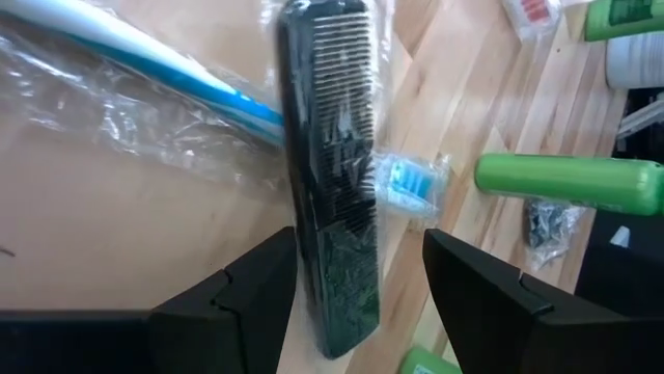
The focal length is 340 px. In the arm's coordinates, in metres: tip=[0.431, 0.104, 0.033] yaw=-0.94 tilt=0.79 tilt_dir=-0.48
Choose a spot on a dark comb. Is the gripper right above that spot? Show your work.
Dark comb: pixel (332, 188)
Spot straight below the gripper: (365, 248)
Gap right in the image ≈ -0.019 m
Gap up in the image ≈ 0.020 m
Image right, in the arm's axes = (cos(yaw), sin(yaw)) = (cos(-0.94), sin(-0.94)) = (0.590, -0.808)
Image up, in the arm's axes = (-sin(yaw), cos(yaw)) = (0.808, 0.590)
Move = gap right * image right + gap up * image up = -0.019 * (0.590, -0.808) + 0.020 * (0.808, 0.590) = (0.005, 0.027) m
Goal = tip + move = (0.431, 0.104) + (0.005, 0.027) = (0.436, 0.131) m
Length of the move = sqrt(0.005^2 + 0.027^2) = 0.027 m
Lined up (within 0.02 m)? 0.027 >= 0.02, so no
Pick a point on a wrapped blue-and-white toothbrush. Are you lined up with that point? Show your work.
Wrapped blue-and-white toothbrush: pixel (156, 74)
Spot straight below the gripper: (365, 248)
Gap right in the image ≈ -0.061 m
Gap up in the image ≈ 0.045 m
Image right, in the arm's axes = (cos(yaw), sin(yaw)) = (cos(-0.94), sin(-0.94)) = (0.590, -0.808)
Image up, in the arm's axes = (-sin(yaw), cos(yaw)) = (0.808, 0.590)
Move = gap right * image right + gap up * image up = -0.061 * (0.590, -0.808) + 0.045 * (0.808, 0.590) = (0.000, 0.076) m
Goal = tip + move = (0.431, 0.104) + (0.000, 0.076) = (0.431, 0.180) m
Length of the move = sqrt(0.000^2 + 0.076^2) = 0.076 m
Lined up (within 0.02 m)? 0.076 >= 0.02, so no
